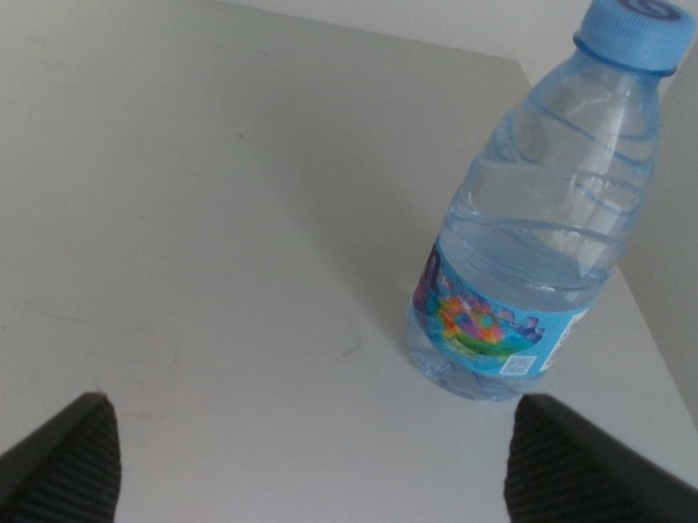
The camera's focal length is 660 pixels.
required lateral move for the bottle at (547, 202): right
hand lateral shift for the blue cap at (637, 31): right 97 millimetres
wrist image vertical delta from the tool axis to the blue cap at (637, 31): up 67 millimetres
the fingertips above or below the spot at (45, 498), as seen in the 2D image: above
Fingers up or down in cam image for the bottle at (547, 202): up
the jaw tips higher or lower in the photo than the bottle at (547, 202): lower
